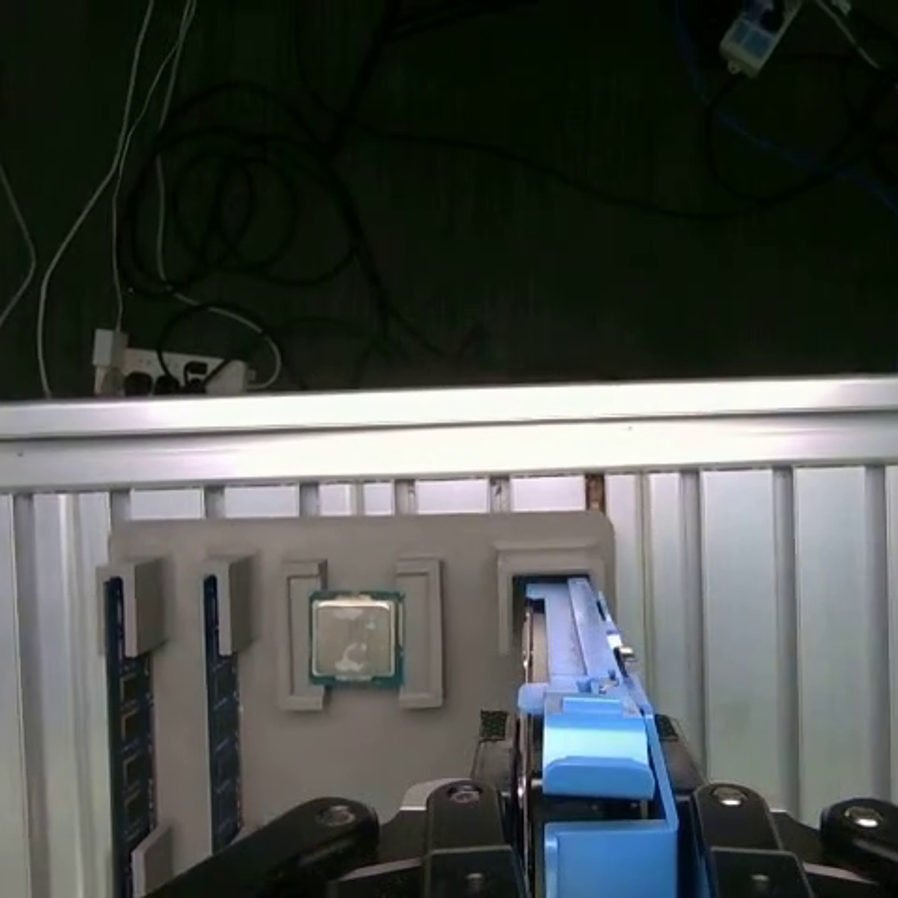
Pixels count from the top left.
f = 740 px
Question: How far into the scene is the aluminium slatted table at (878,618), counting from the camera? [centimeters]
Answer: 31.6

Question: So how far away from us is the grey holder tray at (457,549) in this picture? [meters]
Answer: 0.303

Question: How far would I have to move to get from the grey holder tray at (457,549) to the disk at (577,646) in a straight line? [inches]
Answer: 4.9

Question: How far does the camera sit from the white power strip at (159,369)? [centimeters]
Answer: 110.7

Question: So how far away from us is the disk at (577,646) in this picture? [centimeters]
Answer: 18.8

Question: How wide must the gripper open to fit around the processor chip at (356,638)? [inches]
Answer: 1.4

